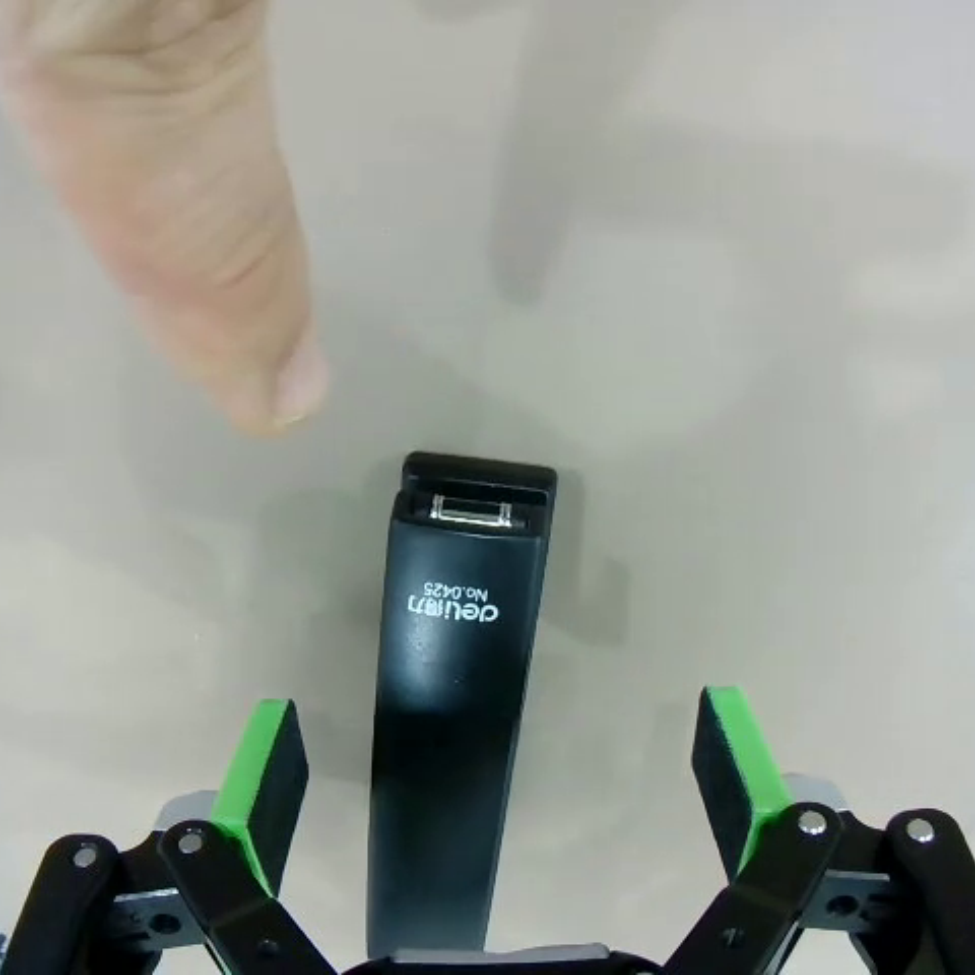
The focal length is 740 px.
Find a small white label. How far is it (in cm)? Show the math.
Pixel: (443, 600)
Opposite edges: (409, 597), (497, 608)
Size in pixels = sqrt((497 - 409)**2 + (608 - 597)**2) = 89 px
Real size ~ 1.6 cm
Depth = focal length * real size / size in pixels = 740 * 1.6 / 89 = 13.3 cm
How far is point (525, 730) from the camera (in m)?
0.183
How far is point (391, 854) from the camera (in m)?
0.140
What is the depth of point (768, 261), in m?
0.134
